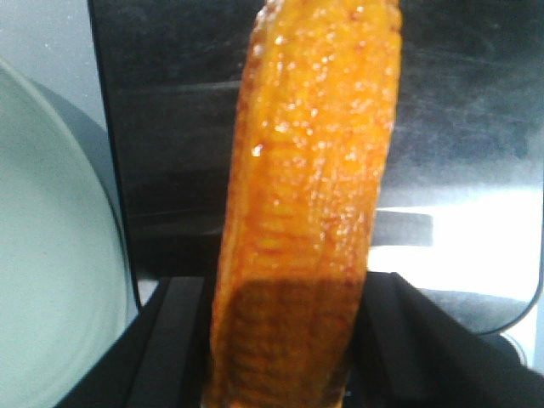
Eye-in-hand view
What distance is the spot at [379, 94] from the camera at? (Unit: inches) around 3.6 inches
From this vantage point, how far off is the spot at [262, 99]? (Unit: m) around 0.091 metres
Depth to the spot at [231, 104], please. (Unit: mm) around 131 millimetres
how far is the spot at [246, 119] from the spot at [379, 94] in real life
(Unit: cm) around 3.0 centimetres
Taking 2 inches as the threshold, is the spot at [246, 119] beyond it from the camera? yep
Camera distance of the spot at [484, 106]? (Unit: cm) around 12.9 centimetres
